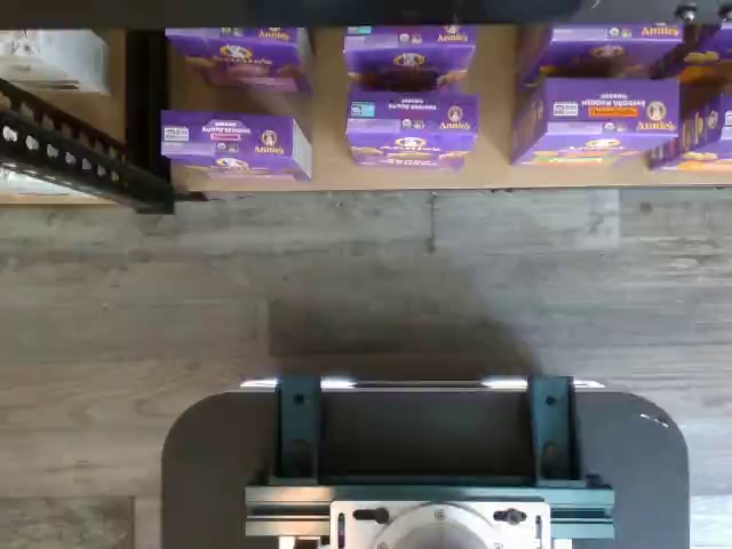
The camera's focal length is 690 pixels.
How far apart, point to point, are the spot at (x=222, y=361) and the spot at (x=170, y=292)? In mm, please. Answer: 127
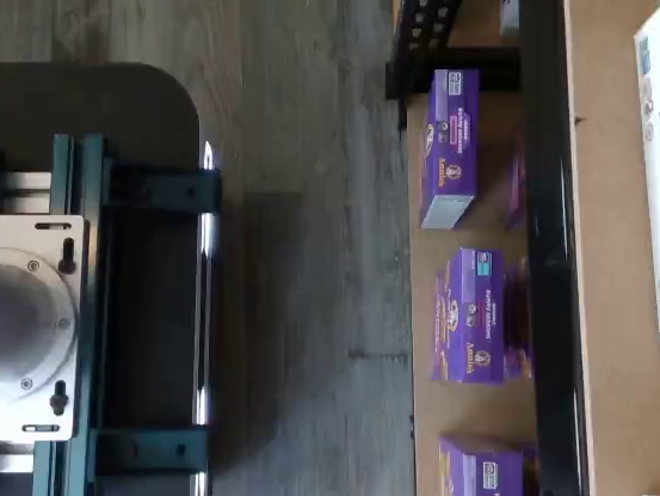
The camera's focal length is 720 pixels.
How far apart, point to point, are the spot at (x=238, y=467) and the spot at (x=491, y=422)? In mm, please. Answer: 354
